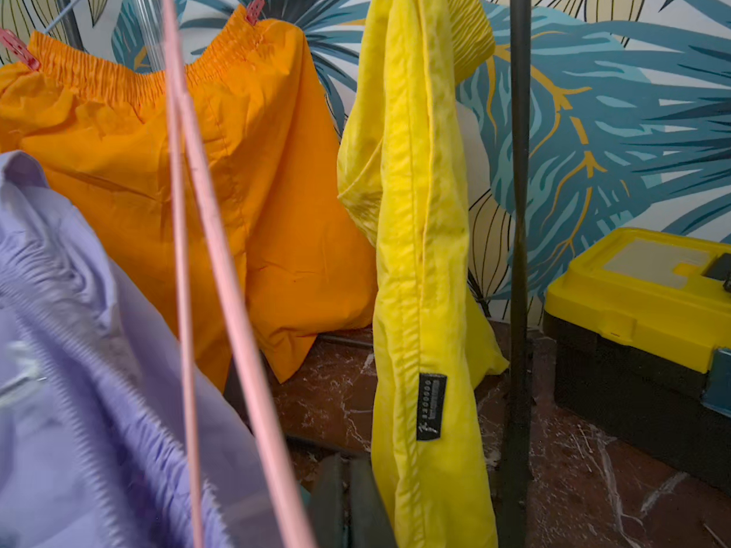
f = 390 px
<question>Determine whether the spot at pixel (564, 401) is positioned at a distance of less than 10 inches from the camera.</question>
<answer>No.</answer>
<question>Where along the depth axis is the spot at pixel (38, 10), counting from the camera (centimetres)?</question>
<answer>Approximately 60.7 centimetres.</answer>
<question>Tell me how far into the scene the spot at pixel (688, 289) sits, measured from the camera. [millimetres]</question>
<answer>Approximately 382 millimetres.</answer>
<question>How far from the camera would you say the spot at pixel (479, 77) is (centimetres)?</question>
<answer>Approximately 57.9 centimetres.</answer>
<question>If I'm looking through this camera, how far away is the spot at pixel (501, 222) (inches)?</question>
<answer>Approximately 25.6 inches.</answer>
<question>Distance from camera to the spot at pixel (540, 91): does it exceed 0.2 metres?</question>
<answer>Yes.</answer>
